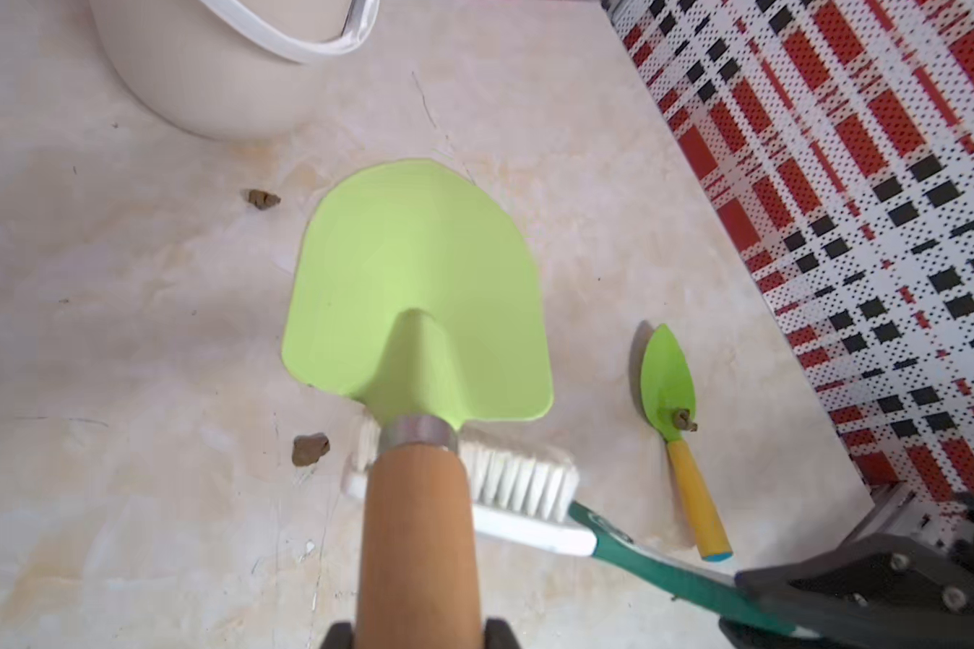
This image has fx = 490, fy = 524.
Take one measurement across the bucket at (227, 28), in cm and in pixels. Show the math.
True size ≈ 17.9 cm
Opposite edges: (101, 41), (363, 41)
Size in pixels = 363 - 101 = 262 px
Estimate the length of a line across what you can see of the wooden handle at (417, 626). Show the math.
True size ≈ 2.1 cm
Opposite edges: (355, 628), (481, 625)
Size in pixels = √((481 - 355)² + (628 - 625)²) = 126 px
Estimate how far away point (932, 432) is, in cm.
57.3
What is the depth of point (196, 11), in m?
0.274
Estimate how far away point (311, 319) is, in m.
0.131
